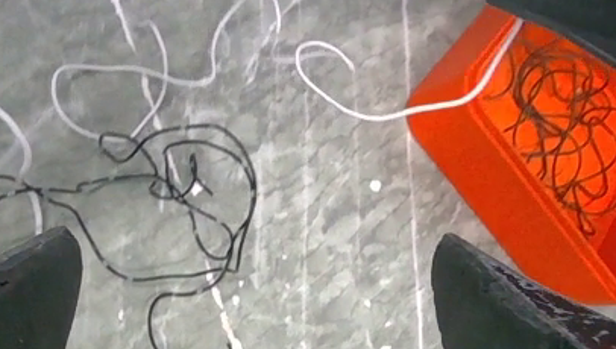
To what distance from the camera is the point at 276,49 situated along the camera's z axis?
1.222 feet

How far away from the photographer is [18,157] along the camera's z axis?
289 millimetres

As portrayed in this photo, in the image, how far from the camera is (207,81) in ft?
1.133

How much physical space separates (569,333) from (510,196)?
31.9 centimetres

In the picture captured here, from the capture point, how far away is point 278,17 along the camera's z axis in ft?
1.238

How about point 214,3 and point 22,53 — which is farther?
point 214,3

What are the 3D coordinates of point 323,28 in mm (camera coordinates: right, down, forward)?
(9, -88, 393)

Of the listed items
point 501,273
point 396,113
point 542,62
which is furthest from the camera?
point 542,62

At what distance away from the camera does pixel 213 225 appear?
33.2 centimetres

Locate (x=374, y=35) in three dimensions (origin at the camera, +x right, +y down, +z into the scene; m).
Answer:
(0.041, -0.087, 0.413)

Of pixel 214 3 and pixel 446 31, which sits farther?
pixel 446 31

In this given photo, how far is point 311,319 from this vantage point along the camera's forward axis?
0.352m

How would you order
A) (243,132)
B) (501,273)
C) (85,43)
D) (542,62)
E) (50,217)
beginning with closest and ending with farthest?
1. (501,273)
2. (50,217)
3. (85,43)
4. (243,132)
5. (542,62)

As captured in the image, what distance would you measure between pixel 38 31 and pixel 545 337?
0.282m

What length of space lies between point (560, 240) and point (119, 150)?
260mm

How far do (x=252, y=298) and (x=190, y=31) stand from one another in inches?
5.68

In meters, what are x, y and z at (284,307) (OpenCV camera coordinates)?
(-0.013, 0.069, 0.345)

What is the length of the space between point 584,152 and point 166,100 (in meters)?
0.321

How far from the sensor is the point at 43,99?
29.9 centimetres

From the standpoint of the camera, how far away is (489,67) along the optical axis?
0.368 metres

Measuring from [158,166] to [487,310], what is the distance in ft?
0.780

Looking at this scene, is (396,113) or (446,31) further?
(446,31)

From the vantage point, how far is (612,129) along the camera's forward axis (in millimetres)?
514
